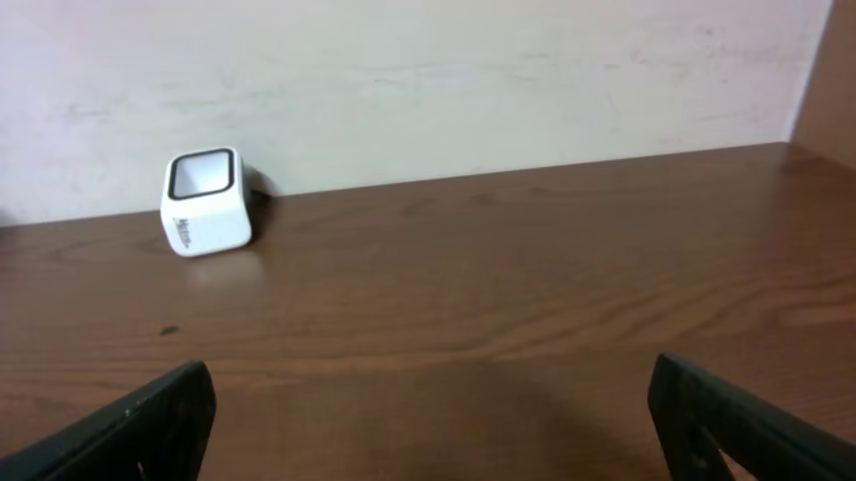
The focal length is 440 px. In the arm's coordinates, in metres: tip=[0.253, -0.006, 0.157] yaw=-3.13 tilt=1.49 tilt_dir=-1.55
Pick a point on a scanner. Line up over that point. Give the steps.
Scanner: at (207, 201)
Spot straight below the gripper: below the picture
Error right in the picture ≈ -0.249 m
Error up in the picture ≈ 0.360 m
Picture right, in the arm's axes = (cos(yaw), sin(yaw)) = (cos(-3.13), sin(-3.13)) = (-1.000, -0.012)
Picture up, in the arm's axes = (-sin(yaw), cos(yaw)) = (0.012, -1.000)
Move = error right * picture right + error up * picture up = -0.249 * (-1.000, -0.012) + 0.360 * (0.012, -1.000) = (0.253, -0.357) m
New position = tip + move = (0.253, -0.006) + (0.253, -0.357) = (0.506, -0.363) m
Distance to move = sqrt(0.253^2 + (-0.357)^2) = 0.438 m
Lined up to begin with (within 0.02 m)? 0.438 >= 0.02, so no
